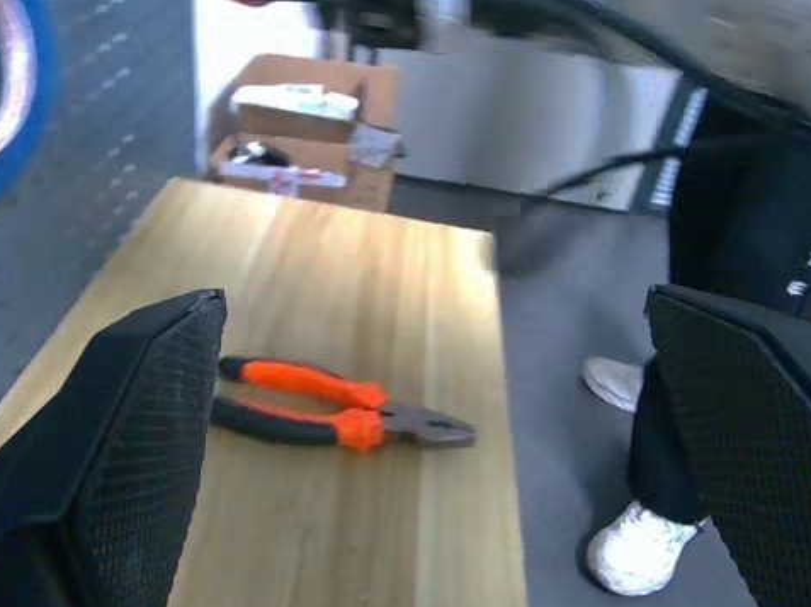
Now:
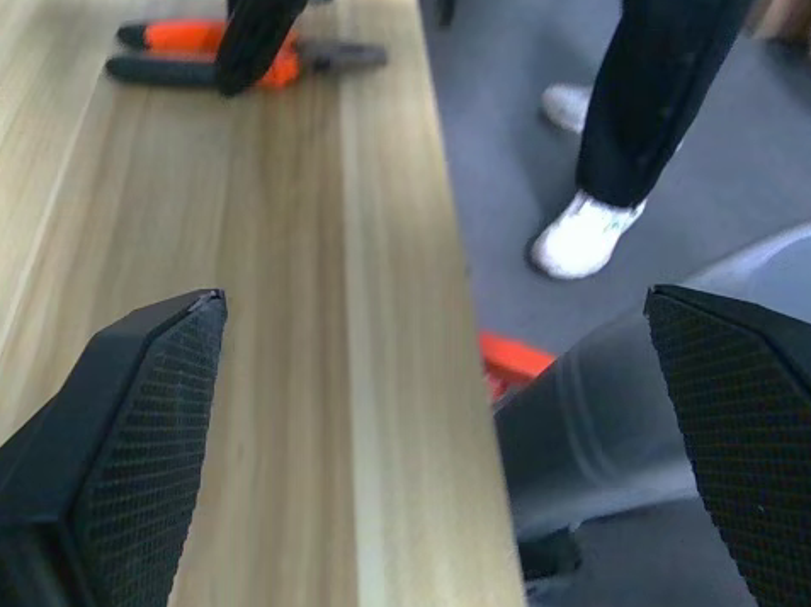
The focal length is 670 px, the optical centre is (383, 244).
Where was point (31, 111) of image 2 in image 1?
hidden
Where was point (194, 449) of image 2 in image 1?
on the gripper
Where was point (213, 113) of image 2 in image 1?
[293, 474]
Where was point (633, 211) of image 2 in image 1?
[694, 526]
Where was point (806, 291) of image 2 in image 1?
out of view
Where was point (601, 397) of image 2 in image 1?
out of view
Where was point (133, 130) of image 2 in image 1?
[212, 484]
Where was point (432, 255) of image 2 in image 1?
out of view
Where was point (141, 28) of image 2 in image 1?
[239, 360]
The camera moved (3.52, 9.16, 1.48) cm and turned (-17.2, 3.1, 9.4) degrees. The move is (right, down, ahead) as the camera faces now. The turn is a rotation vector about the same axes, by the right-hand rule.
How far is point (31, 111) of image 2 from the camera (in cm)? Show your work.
Same point in image 1: hidden, so can't triangulate
Depth ≈ 34.6 cm
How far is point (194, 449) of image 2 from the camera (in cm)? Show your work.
Same point in image 1: it moves with the camera, so can't triangulate
Depth ≈ 8.7 cm
